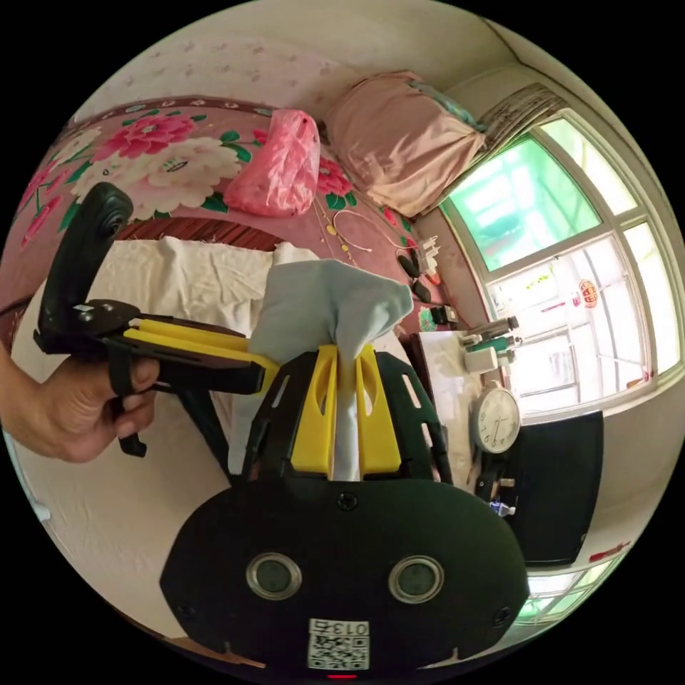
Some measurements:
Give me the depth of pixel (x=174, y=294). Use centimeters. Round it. Its depth is about 24cm.
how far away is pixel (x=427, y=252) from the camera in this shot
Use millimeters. 1011mm, roughly.
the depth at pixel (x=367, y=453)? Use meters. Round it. That's 0.06m.
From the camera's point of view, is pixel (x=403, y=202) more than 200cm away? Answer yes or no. No.
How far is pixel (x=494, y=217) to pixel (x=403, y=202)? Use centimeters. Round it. Approximately 68cm.
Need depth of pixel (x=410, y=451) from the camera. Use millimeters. The camera is 62mm from pixel (x=410, y=451).
